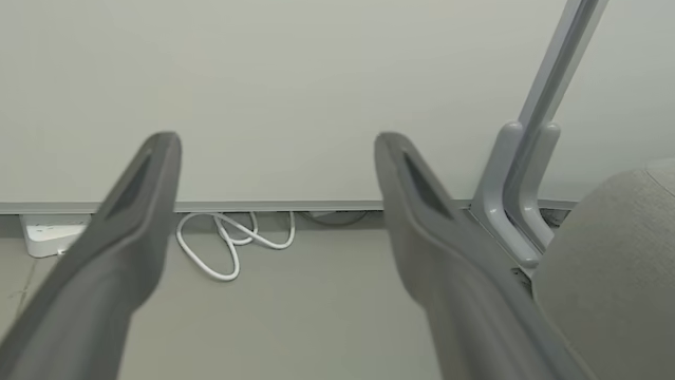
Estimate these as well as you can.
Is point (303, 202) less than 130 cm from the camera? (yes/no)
Yes

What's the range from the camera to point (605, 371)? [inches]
24 in

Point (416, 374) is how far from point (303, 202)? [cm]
30 cm

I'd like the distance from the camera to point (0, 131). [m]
0.63 m

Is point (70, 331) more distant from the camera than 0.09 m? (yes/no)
No

